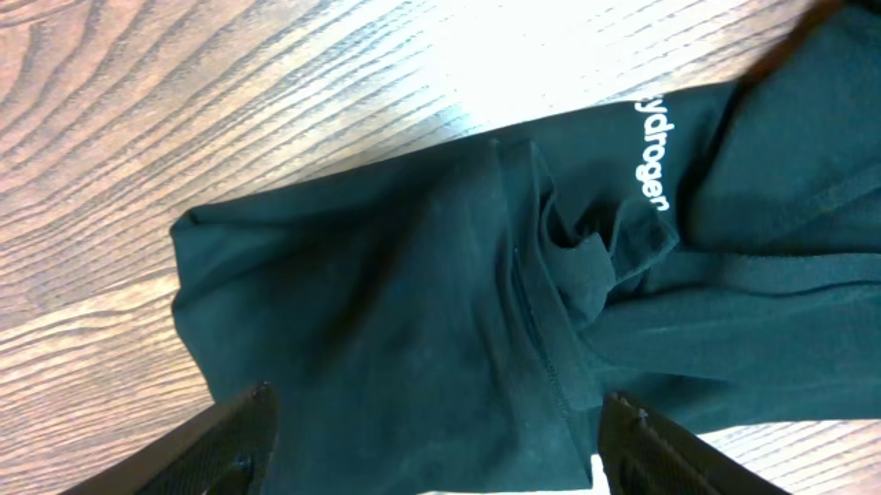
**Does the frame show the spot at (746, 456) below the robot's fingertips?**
Yes.

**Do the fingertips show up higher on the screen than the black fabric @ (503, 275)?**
No.

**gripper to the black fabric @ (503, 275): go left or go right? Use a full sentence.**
Relative to my fingers, the black fabric is on my right.

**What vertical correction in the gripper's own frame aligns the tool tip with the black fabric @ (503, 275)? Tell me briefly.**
Move the gripper 25 millimetres down.

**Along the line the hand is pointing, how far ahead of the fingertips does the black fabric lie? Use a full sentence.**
Along the gripper's pointing direction, the black fabric lies ahead of the fingertips by 102 millimetres.

